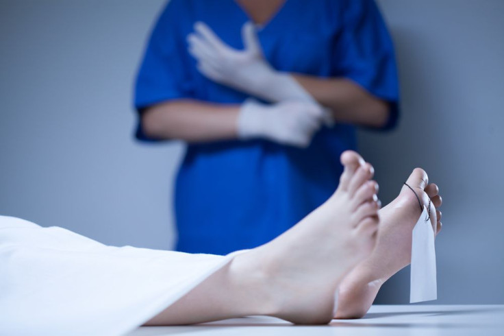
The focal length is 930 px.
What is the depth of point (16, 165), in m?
1.528
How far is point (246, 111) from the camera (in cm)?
134.2
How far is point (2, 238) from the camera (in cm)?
75.2
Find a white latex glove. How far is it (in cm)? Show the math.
Location: (245, 67)
Edge pixels: (187, 37), (331, 118)
Size in pixels = √((331 − 187)² + (118 − 37)²) = 165 px
Actual size ≈ 24.0 cm
Depth = focal length × actual size ÷ size in pixels = 930 × 24.0 ÷ 165 = 135.3 cm
